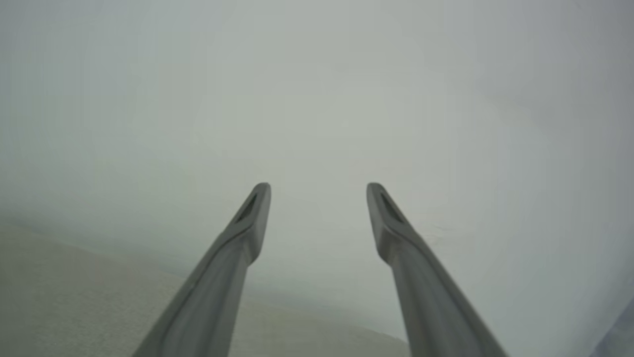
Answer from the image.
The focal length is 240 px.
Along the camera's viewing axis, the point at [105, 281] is 0.349 meters out.
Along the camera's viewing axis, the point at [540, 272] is 0.549 meters out.
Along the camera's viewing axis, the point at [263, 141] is 0.516 meters out.
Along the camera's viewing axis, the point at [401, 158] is 0.509 meters out.
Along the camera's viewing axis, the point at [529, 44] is 0.450 meters out.
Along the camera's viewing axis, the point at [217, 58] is 0.489 meters out.
